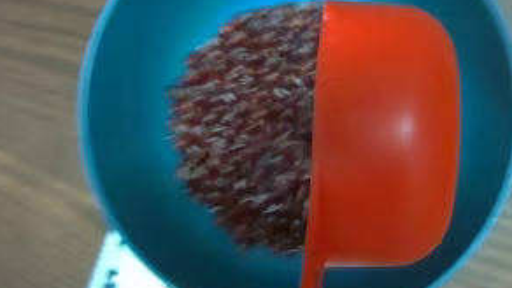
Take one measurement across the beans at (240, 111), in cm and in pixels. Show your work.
Actual size ≈ 10.9 cm
Edges: (231, 241), (248, 12)
Size in pixels = √((248 − 231)² + (241 − 12)²) = 230 px
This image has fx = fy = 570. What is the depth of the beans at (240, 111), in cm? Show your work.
Depth = focal length × actual size / size in pixels = 570 × 10.9 / 230 = 27.0 cm
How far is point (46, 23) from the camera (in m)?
0.324
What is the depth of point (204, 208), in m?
0.265
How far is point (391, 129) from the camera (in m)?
0.106
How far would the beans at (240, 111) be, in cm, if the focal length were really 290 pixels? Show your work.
Depth = focal length × actual size / size in pixels = 290 × 10.9 / 230 = 13.7 cm
